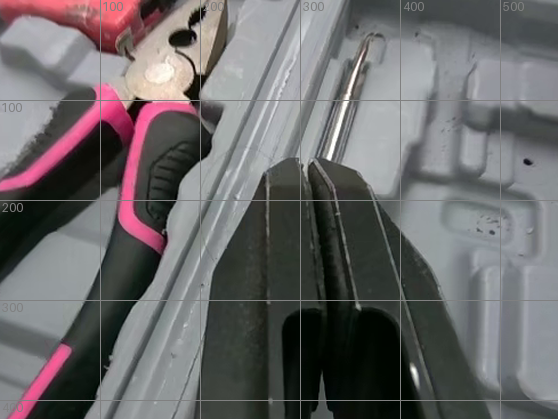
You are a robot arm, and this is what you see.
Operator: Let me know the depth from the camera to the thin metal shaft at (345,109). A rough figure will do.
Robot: 5 in
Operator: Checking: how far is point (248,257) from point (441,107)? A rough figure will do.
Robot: 4 in
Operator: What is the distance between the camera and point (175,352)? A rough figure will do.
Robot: 4 in
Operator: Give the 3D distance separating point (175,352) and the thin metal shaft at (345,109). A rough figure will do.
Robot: 3 in
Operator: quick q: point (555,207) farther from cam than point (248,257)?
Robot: yes
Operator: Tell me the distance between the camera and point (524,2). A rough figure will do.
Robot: 6 in
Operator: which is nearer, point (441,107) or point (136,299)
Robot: point (136,299)
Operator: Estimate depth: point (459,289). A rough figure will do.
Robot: 4 in
